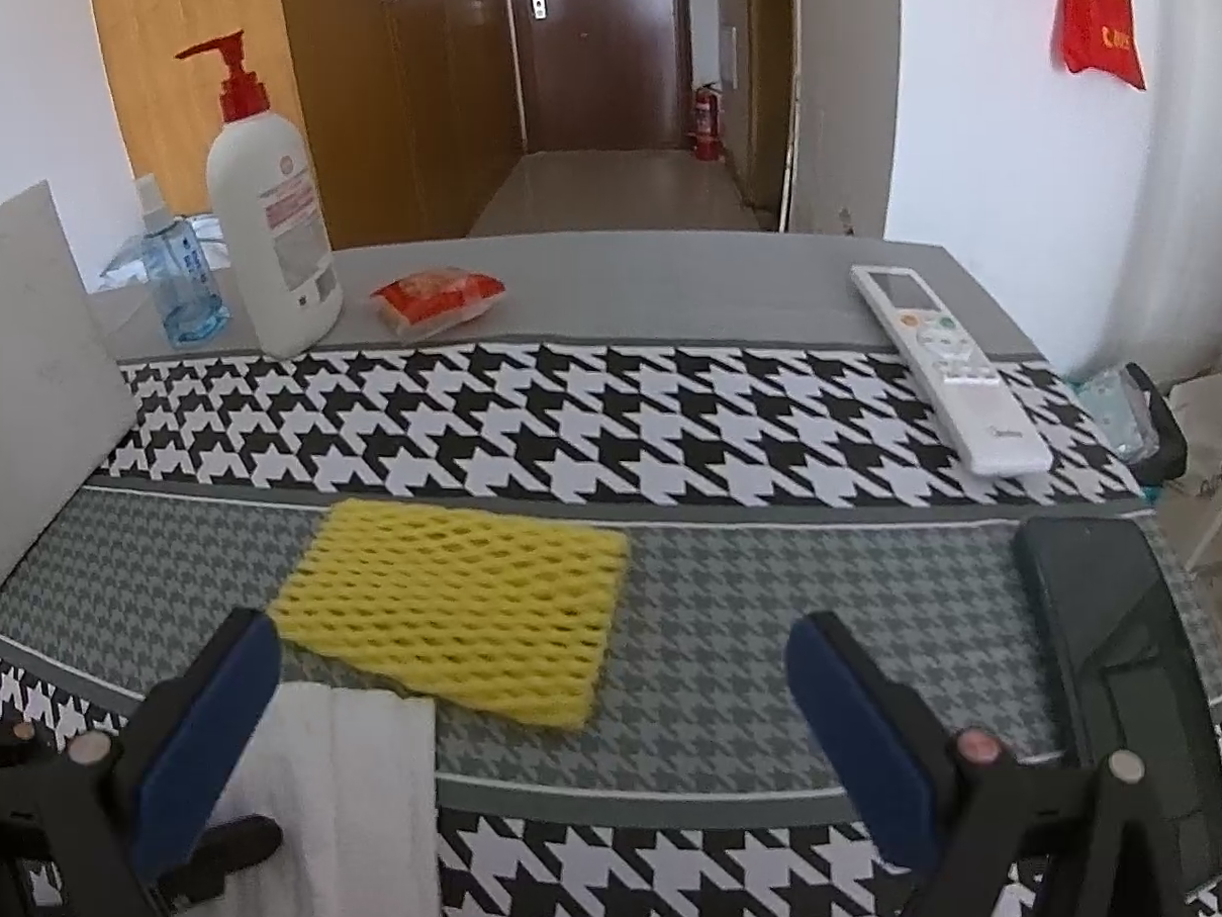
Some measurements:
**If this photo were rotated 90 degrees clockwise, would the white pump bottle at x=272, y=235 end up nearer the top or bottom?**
top

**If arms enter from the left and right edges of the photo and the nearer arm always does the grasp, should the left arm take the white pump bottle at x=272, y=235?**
yes

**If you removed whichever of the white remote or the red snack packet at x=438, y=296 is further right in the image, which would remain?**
the red snack packet

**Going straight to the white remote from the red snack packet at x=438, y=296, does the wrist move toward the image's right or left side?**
right

